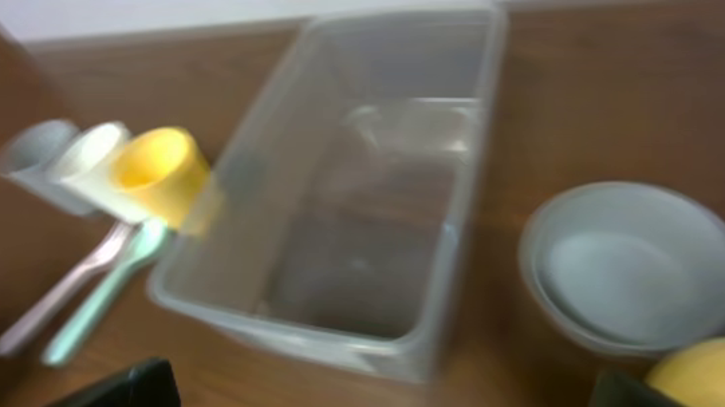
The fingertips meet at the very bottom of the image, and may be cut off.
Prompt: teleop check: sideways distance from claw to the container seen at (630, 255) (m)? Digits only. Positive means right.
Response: +0.180

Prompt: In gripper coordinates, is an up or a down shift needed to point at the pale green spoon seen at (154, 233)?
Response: down

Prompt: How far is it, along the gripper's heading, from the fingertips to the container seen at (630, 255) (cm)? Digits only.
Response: 20.8

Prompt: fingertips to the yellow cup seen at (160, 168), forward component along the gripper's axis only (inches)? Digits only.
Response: 13.3

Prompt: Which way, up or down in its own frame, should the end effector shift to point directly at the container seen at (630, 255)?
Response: down

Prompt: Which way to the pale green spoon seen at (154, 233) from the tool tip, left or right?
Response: left

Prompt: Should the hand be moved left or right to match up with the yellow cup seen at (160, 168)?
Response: left

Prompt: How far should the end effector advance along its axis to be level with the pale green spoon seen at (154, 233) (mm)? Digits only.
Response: 330

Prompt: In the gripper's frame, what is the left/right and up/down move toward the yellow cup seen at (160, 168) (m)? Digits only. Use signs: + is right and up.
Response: [-0.214, -0.040]

